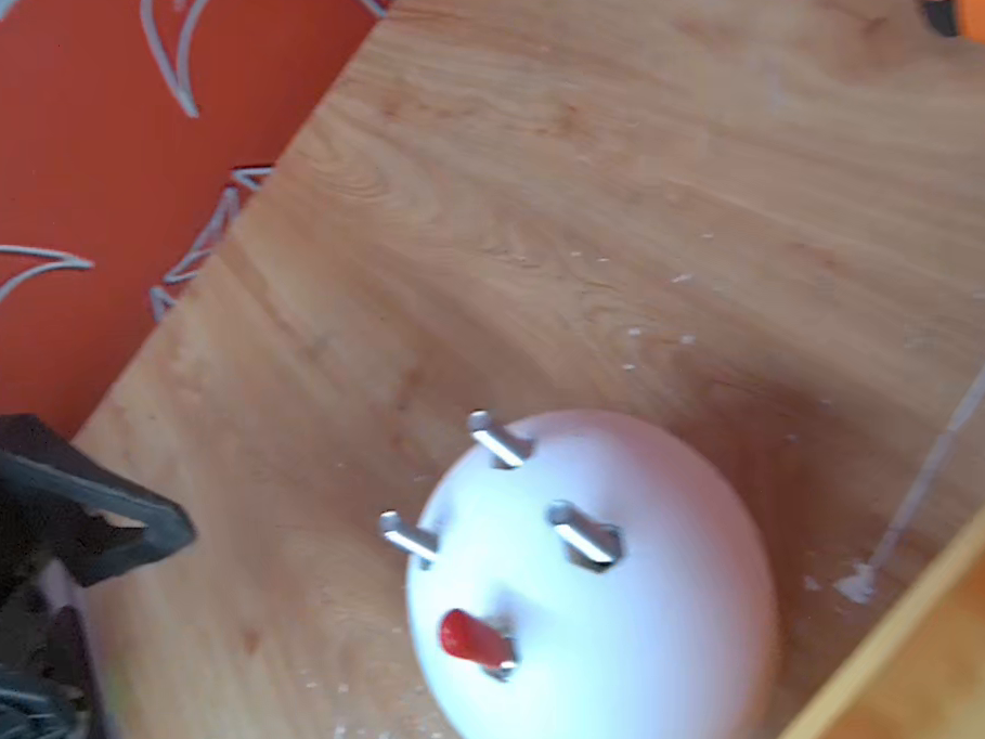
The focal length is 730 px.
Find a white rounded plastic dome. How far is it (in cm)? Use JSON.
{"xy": [631, 695], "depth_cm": 19.7}
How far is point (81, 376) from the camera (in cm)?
72.6
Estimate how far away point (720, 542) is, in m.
0.211
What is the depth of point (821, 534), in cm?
27.1
